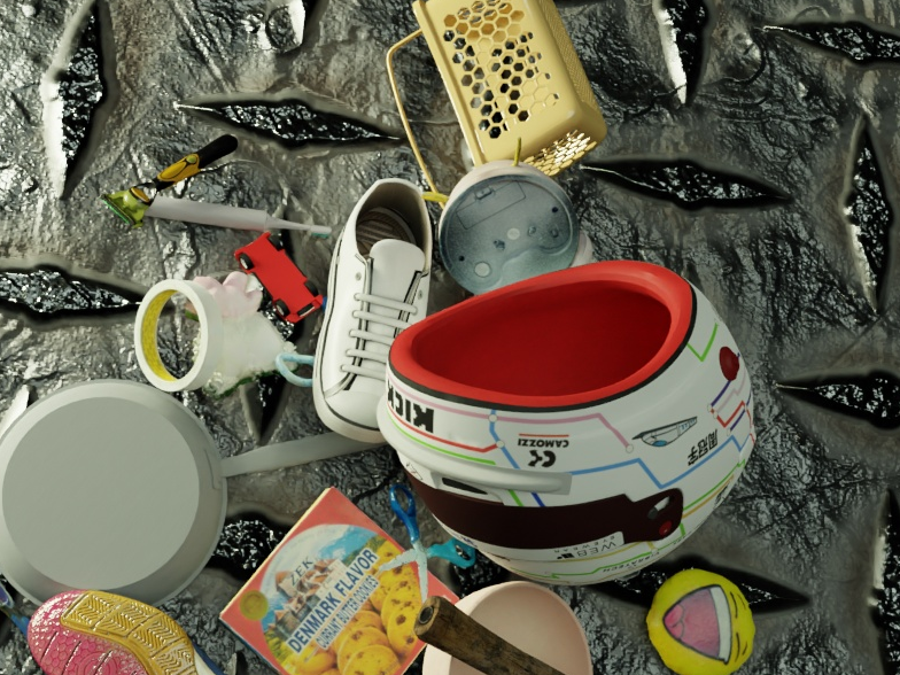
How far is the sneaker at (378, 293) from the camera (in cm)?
89.3
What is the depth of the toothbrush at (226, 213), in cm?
95.5
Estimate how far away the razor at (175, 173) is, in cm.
94.6
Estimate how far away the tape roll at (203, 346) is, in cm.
88.4
